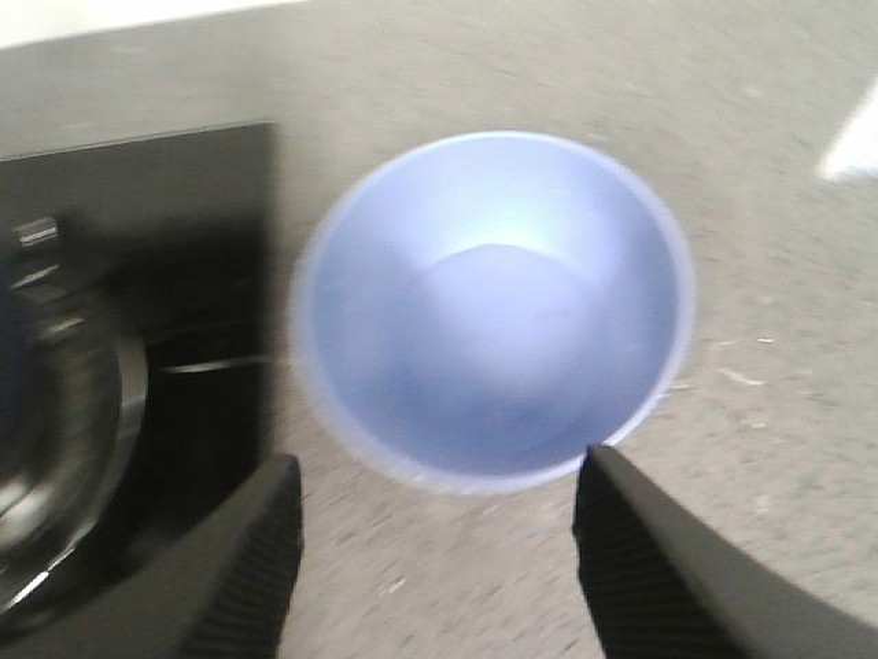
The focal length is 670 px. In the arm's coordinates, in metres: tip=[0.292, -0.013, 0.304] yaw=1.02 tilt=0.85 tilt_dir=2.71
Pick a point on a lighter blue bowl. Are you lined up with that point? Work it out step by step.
Lighter blue bowl: pixel (491, 295)
Going straight down, the gripper lands at: (513, 595)
Error right in the picture ≈ 0.002 m
Error up in the picture ≈ 0.132 m
Picture right, in the arm's axes = (cos(yaw), sin(yaw)) = (cos(1.02), sin(1.02)) = (0.523, 0.852)
Picture up, in the arm's axes = (-sin(yaw), cos(yaw)) = (-0.852, 0.523)
Move = error right × picture right + error up × picture up = 0.002 × (0.523, 0.852) + 0.132 × (-0.852, 0.523) = (-0.111, 0.071) m
Target = tip + move = (0.292, -0.013) + (-0.111, 0.071) = (0.181, 0.058) m
Length of the move = √((-0.111)² + 0.071²) = 0.132 m
Lined up (within 0.02 m)? 0.132 ≥ 0.02, so no
